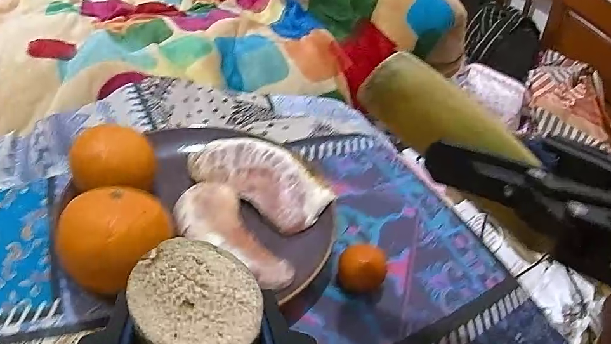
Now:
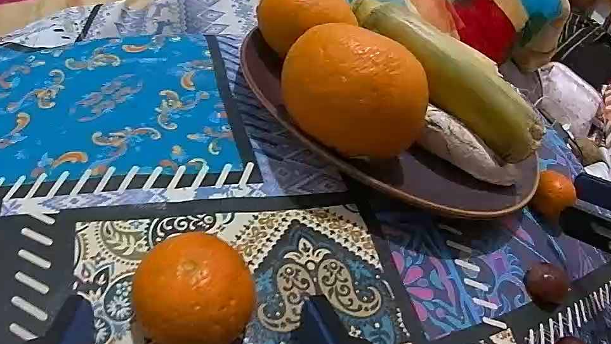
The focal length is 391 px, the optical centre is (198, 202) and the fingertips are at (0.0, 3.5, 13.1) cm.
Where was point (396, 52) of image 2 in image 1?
[120, 216]
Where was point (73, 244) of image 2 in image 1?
out of view
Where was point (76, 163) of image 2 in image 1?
out of view
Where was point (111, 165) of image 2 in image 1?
out of view
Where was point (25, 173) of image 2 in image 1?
out of view
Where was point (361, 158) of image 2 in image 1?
[112, 293]
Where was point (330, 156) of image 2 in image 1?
[96, 294]
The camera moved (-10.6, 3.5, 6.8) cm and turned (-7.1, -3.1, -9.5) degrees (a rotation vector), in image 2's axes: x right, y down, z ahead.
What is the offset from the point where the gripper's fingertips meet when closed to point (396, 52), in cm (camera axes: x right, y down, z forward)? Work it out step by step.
Match in image 1: (120, 216)
Lens distortion: too large to triangulate
Depth by eye ≈ 13.6 cm
Right of the camera ≈ 8.1 cm
Down from the camera ≈ -6.1 cm
From the fingertips = (right, down, depth) - fingertips = (8.1, -6.1, 13.6) - (0.0, 3.5, 13.1) = (8.1, -9.6, 0.5) cm
Between the fingers? no
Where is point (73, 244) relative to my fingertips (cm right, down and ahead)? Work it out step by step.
Match in image 1: out of view, so can't triangulate
Depth by eye ≈ 14.0 cm
Right of the camera ≈ -4.7 cm
Down from the camera ≈ 1.6 cm
From the fingertips = (right, down, depth) - fingertips = (-4.7, 1.6, 14.0) - (0.0, 3.5, 13.1) = (-4.7, -1.9, 0.9) cm
Between the fingers? maybe
